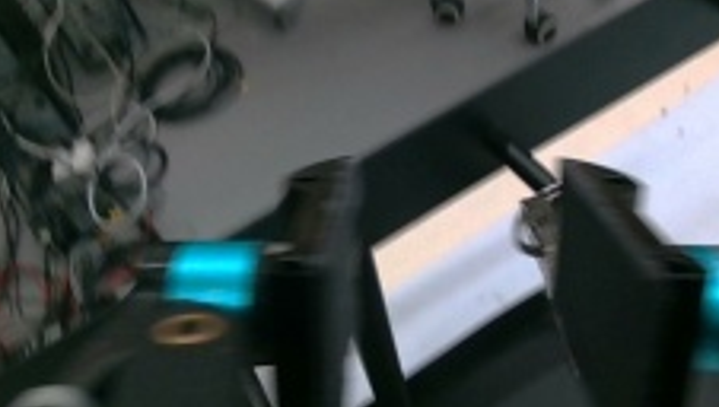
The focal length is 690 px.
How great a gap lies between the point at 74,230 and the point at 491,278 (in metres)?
1.090

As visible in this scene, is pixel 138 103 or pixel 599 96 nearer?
pixel 599 96

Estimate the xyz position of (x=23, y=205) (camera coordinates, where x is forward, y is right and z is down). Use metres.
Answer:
(1.304, -0.620, 0.002)

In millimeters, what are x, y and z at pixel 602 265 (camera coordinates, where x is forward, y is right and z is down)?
(89, 32, 8)

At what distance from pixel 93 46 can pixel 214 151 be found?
15.53 inches

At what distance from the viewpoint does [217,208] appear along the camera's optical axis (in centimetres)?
126.1

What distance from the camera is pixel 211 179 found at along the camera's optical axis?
4.284ft

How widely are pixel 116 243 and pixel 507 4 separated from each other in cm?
91.6

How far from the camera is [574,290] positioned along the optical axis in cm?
10.0

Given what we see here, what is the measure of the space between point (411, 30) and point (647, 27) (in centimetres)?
134.9

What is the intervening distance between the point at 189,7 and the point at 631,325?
1670 millimetres

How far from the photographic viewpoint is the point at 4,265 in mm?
1255

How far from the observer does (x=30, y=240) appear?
4.211 ft

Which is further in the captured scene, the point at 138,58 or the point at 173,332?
the point at 138,58

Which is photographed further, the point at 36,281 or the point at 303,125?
the point at 303,125

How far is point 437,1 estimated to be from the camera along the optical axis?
144.2 cm

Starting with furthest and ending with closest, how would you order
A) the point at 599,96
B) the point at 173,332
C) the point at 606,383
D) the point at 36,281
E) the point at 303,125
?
the point at 303,125 > the point at 36,281 > the point at 599,96 > the point at 606,383 > the point at 173,332

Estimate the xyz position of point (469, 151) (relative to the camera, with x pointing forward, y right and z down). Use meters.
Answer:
(0.140, 0.023, -0.011)

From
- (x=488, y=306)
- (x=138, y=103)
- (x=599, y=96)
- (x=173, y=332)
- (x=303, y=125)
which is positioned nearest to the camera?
(x=173, y=332)

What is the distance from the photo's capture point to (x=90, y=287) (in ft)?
3.938

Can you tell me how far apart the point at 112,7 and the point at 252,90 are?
0.351 meters

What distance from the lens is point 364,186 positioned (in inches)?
5.19

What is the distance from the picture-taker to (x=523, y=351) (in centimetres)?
29.7
